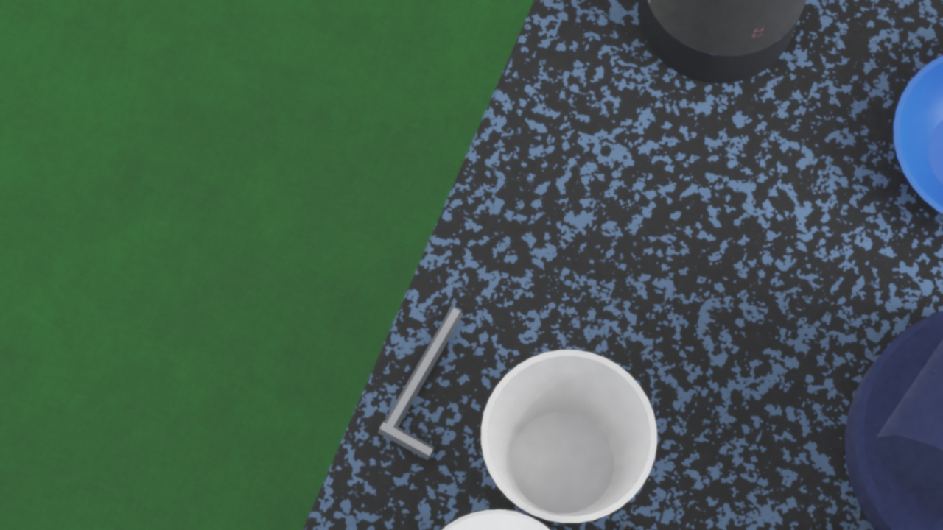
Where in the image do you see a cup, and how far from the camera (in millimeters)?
(569, 436), 1025 millimeters

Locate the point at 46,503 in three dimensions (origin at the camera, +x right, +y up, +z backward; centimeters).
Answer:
(-35.9, -20.1, -166.2)

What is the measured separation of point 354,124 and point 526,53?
26.78 inches

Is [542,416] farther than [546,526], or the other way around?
[542,416]

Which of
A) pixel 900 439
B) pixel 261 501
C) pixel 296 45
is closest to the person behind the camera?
pixel 900 439

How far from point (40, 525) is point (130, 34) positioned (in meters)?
0.45

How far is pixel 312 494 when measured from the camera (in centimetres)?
166.4

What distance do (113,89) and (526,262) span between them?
80.6 cm

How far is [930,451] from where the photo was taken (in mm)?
873

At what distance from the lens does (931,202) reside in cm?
103.1

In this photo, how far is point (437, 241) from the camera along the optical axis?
1.06m

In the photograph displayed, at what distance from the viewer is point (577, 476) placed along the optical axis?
1.02 m

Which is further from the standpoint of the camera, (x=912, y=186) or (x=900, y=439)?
(x=912, y=186)

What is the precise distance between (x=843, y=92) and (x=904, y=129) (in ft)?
0.15

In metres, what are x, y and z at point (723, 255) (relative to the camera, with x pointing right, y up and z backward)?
(0.135, 0.005, -1.057)

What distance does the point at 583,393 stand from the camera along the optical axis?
39.47 inches

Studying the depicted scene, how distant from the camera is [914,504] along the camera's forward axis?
984mm

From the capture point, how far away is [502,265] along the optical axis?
1.05 metres
